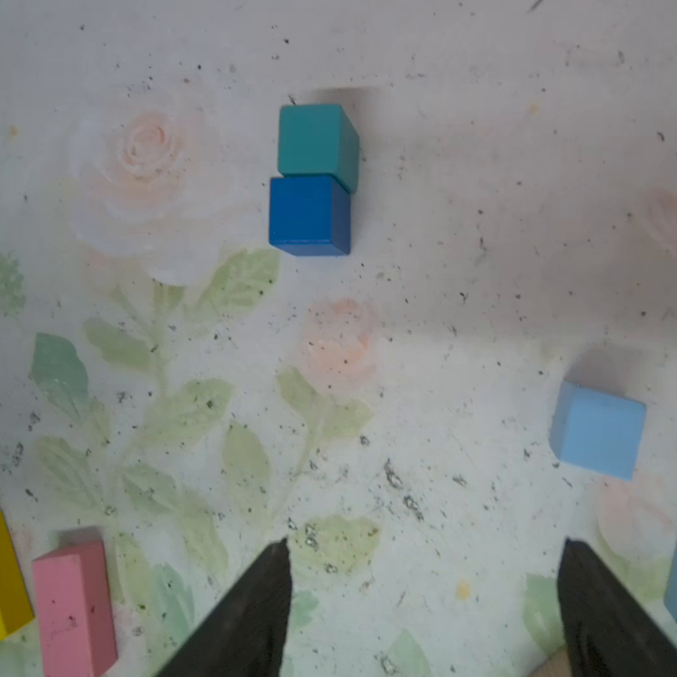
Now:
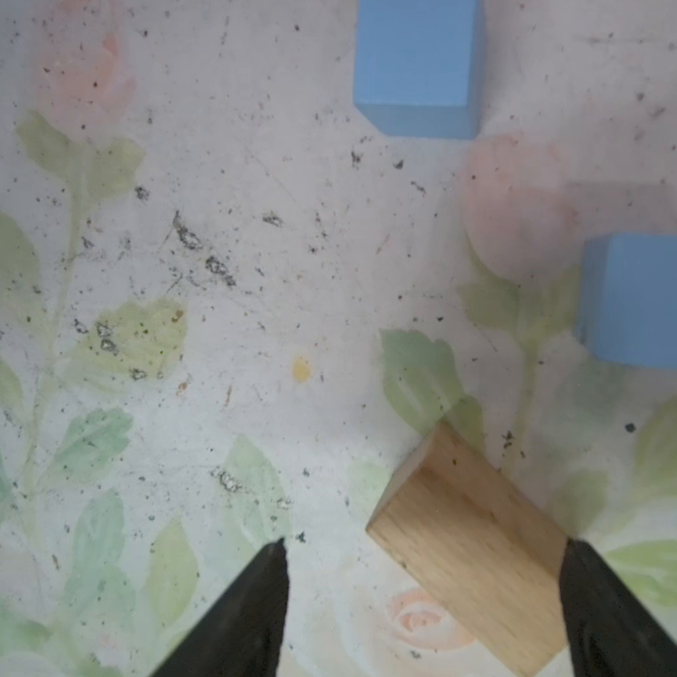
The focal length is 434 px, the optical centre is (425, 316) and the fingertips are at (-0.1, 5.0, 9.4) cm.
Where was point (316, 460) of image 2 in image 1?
[462, 661]
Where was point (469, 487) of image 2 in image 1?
out of view
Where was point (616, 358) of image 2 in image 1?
out of view
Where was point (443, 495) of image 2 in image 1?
out of view
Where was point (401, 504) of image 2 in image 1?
out of view
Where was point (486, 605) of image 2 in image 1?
out of view
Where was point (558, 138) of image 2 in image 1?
[665, 473]
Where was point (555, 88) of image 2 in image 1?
[665, 442]
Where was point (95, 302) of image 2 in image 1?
[309, 508]
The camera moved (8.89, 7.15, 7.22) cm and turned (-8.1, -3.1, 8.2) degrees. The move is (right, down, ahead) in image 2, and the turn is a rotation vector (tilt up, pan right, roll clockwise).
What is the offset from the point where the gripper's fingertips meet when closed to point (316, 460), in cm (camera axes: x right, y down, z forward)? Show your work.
Match in image 1: (462, 661)
Lens distortion: small
With the camera's turn undone = (462, 661) rotated by (8.1, 3.1, -8.2) degrees = (522, 564)
Parallax in x = 522 - 316 = 206 px
Pixels from centre = 522 - 425 = 97 px
Depth = (focal length * move right - pixels from centre * move ahead) / parallax = (434 * 8.89 - 97 * 7.22) / 206 = (3858.26 - 700.34) / 206 = 3157.92 / 206 = 15.3 cm
Right of the camera ≈ -3.8 cm
Down from the camera ≈ 4.7 cm
From the fingertips = (right, down, depth) - fingertips = (-3.8, 4.7, 15.3) - (-0.1, 5.0, 9.4) = (-3.7, -0.3, 5.9) cm
Between the fingers? no
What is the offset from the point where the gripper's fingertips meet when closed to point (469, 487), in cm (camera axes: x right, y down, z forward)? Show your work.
Match in image 1: out of view, so can't triangulate
Depth by eye ≈ 12.2 cm
Right of the camera ≈ 1.2 cm
Down from the camera ≈ 4.5 cm
From the fingertips = (right, down, depth) - fingertips = (1.2, 4.5, 12.2) - (-0.1, 5.0, 9.4) = (1.3, -0.5, 2.8) cm
Between the fingers? no
